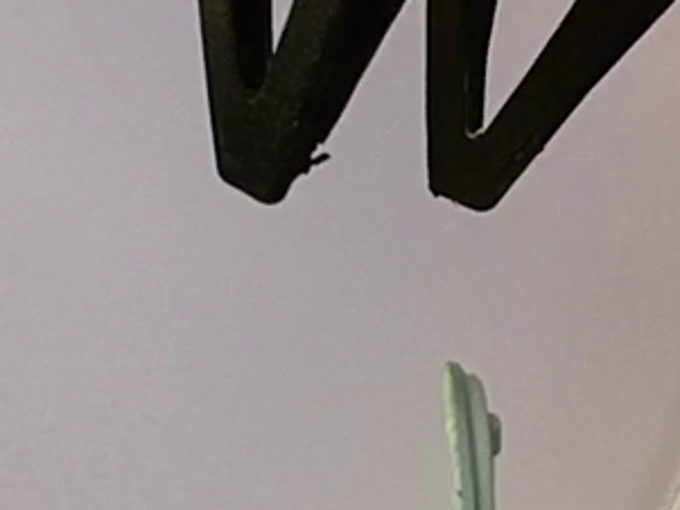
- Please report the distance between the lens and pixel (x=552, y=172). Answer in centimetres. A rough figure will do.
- 59 cm.
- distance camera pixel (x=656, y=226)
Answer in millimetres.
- 587 mm.
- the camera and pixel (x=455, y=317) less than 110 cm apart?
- Yes.
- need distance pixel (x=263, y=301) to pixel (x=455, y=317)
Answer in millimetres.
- 147 mm.
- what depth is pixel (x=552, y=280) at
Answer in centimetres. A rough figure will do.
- 58 cm.
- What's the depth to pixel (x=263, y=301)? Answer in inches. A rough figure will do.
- 23 in.
